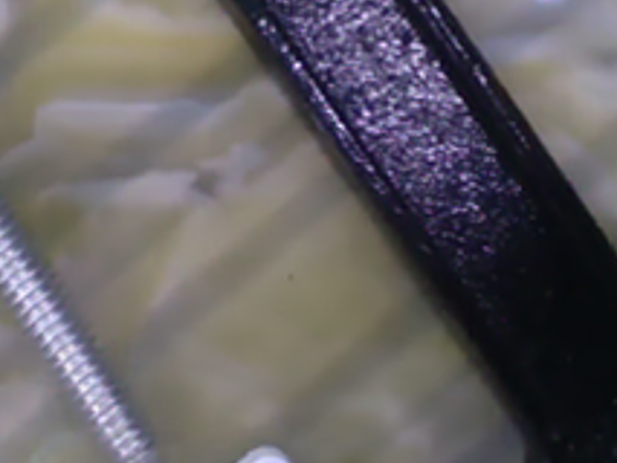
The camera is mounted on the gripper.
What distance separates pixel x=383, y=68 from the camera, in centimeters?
around 32.5 cm
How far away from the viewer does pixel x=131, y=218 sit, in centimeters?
around 33.4 cm
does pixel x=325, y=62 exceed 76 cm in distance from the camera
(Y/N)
N
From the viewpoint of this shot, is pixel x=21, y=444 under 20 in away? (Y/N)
Y
